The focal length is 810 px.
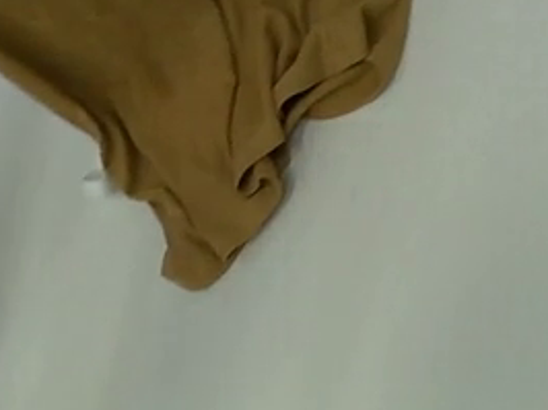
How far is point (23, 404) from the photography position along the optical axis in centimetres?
67.2

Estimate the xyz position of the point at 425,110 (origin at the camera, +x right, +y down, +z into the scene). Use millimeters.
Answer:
(92, -56, 513)

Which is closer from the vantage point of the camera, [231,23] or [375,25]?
[375,25]

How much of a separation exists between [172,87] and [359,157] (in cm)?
18.3

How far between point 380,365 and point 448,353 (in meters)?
0.04

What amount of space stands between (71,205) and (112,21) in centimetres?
18.4

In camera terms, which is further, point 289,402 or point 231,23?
point 231,23

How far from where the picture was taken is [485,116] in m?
0.48

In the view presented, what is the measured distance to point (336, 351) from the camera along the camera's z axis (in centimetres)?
49.0

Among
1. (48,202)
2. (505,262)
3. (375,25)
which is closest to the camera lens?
(505,262)

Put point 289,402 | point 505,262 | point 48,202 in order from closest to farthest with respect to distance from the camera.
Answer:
point 505,262 → point 289,402 → point 48,202

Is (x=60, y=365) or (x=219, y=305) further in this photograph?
(x=60, y=365)

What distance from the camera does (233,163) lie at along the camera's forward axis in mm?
576

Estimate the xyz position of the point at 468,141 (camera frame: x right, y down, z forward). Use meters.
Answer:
(0.112, -0.036, 0.486)

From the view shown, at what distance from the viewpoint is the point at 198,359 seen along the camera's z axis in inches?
22.03

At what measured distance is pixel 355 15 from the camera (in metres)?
0.54

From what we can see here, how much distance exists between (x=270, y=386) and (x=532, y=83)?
9.34 inches

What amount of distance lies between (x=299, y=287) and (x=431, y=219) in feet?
0.32

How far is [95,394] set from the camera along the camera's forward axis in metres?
0.62

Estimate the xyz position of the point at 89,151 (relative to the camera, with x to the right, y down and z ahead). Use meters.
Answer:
(-0.165, -0.047, 0.727)

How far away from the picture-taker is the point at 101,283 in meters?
0.66

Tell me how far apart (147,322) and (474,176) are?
26.9 cm

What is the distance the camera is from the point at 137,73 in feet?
2.08
